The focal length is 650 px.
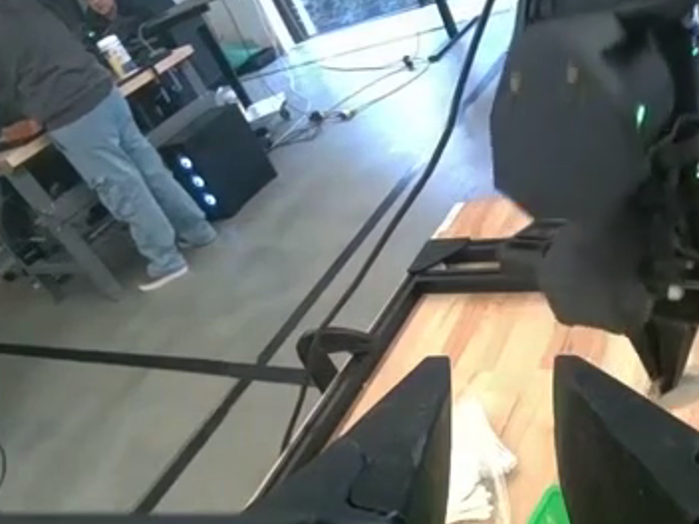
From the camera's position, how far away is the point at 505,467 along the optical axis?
49.6 cm

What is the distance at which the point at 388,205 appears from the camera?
3.087 metres

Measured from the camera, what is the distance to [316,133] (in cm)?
449.1

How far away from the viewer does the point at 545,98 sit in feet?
0.757

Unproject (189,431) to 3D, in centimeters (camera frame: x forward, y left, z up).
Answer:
(233.9, 54.6, -59.3)

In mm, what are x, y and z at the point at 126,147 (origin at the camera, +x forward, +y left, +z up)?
(3244, 1038, 539)

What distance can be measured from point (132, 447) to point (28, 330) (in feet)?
5.745

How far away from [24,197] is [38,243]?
583 mm

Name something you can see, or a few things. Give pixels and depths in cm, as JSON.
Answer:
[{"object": "table", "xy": [16, 157], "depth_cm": 313.5}]

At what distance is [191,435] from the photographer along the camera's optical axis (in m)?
2.310

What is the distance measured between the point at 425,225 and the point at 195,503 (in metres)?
1.394

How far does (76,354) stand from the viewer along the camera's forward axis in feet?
10.900

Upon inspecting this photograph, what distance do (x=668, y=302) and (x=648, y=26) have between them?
0.457ft

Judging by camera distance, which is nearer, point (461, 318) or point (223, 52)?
point (461, 318)

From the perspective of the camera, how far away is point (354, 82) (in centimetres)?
493.8

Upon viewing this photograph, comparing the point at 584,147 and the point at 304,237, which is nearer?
the point at 584,147

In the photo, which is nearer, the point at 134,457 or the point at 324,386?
the point at 324,386

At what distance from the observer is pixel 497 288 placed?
69.1cm
